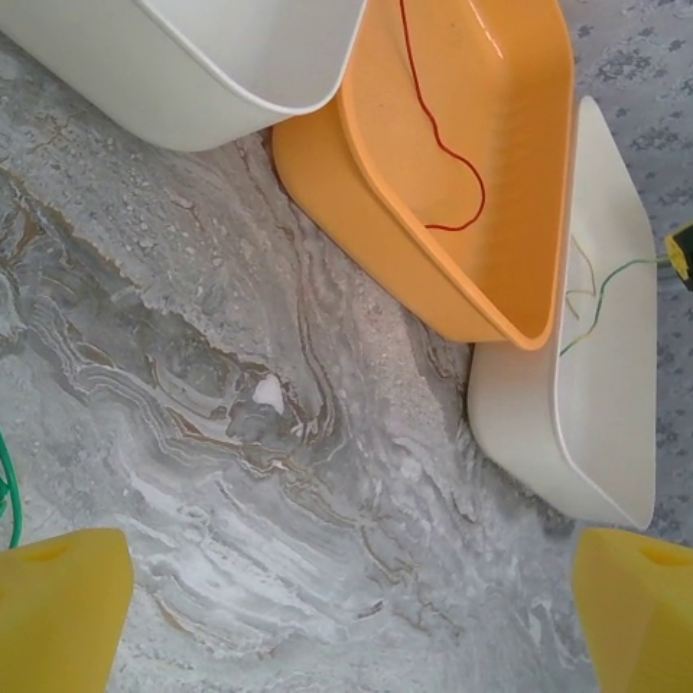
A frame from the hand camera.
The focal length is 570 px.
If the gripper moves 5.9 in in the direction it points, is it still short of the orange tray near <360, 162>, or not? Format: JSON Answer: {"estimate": true}
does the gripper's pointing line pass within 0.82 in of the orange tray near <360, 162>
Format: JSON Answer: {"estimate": false}
